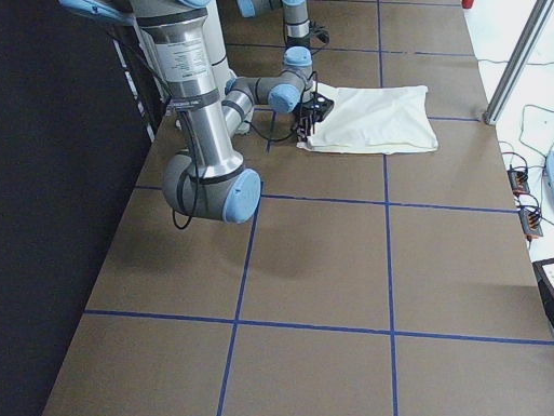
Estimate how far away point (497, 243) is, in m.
1.153
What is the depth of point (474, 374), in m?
0.949
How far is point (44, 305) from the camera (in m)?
0.950
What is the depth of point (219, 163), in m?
0.784
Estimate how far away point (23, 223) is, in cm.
85.2
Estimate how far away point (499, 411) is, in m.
0.904
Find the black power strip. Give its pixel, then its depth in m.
(530, 217), 1.283 m
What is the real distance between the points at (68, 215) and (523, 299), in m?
1.199
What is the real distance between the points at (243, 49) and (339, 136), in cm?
65.5
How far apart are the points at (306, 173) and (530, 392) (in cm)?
84.6
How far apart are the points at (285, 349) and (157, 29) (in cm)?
74.2
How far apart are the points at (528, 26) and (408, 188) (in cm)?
56.9
